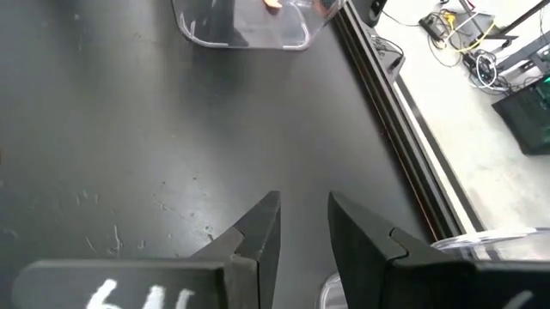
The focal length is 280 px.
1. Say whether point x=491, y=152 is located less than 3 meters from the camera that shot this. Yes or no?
yes
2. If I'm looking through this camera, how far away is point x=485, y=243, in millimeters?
158 millimeters
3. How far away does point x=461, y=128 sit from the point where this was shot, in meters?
1.836 meters
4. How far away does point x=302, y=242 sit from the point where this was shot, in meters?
0.225 meters
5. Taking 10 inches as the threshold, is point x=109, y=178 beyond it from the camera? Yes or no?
no
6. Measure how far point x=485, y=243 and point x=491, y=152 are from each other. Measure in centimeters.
215.3 centimeters
